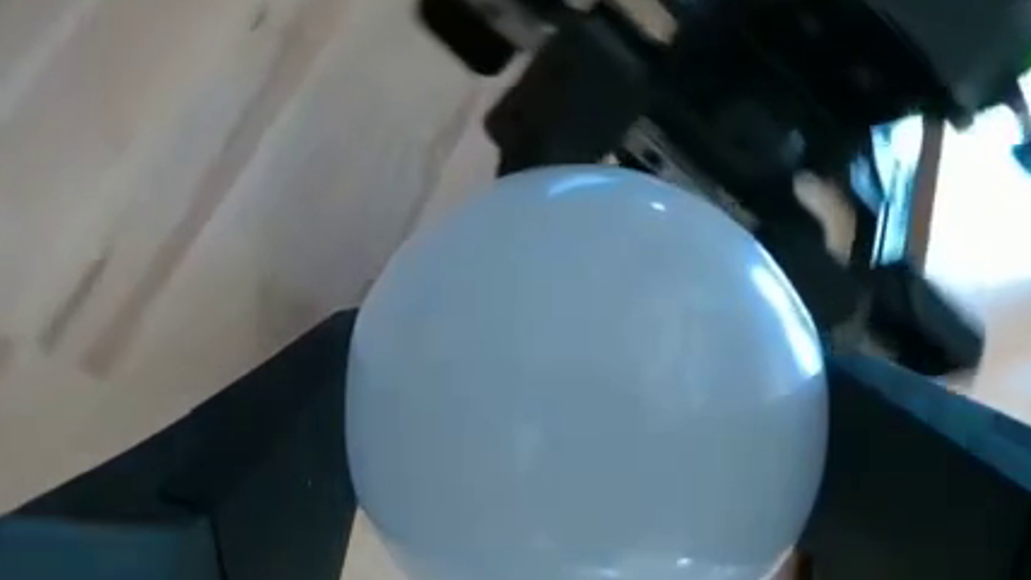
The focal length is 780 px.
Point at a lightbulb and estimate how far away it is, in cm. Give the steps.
Position in the image: (588, 393)
Edge pixels: (348, 404), (825, 404)
Size in the image = 825 - 348 = 477 px
Actual size ≈ 5.1 cm
Distance from the camera = focal length · actual size / size in the image = 780 · 5.1 / 477 = 8.3 cm
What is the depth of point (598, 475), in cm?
7.7
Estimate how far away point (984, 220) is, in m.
0.913
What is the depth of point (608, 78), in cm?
19.1
